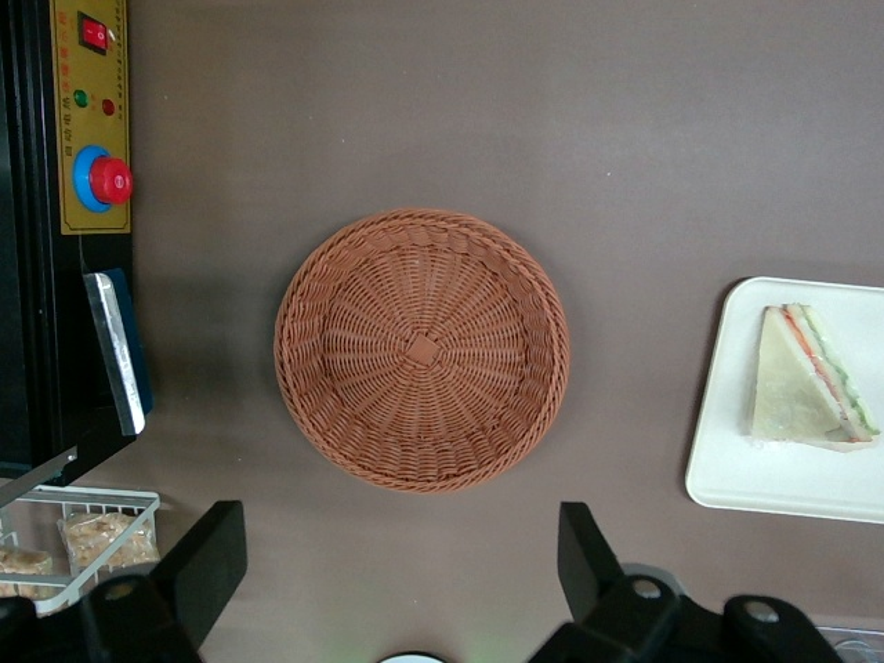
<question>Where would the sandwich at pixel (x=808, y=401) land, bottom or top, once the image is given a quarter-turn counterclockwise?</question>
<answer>top</answer>
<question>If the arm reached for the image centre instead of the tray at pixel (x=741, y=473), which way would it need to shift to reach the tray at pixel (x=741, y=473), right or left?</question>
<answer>right</answer>
